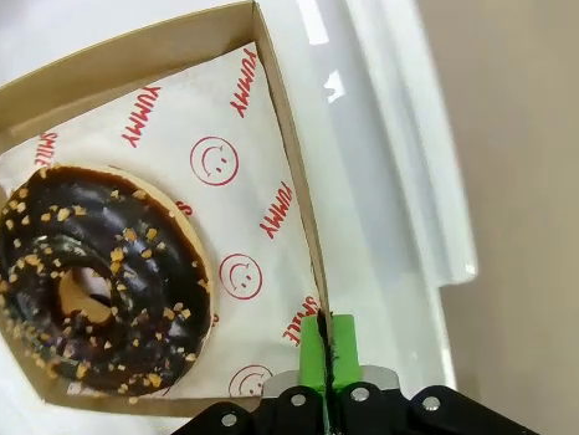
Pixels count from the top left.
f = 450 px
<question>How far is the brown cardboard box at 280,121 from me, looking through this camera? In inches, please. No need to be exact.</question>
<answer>Maybe 6 inches.</answer>
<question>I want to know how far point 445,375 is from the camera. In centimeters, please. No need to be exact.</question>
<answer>Around 20 centimeters.</answer>
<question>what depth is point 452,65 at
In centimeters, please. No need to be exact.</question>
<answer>Somewhere near 16 centimeters.</answer>
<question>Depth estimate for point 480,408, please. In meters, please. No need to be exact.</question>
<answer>0.09 meters from the camera.</answer>
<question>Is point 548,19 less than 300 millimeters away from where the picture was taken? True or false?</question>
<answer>True.</answer>
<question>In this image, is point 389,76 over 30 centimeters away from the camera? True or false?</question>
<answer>False.</answer>
